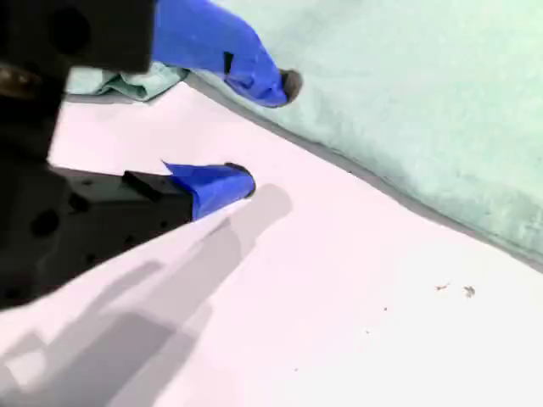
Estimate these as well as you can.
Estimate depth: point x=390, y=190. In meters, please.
0.108
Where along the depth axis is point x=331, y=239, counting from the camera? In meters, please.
0.105
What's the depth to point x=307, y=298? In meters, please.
0.097
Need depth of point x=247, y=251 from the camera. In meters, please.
0.111
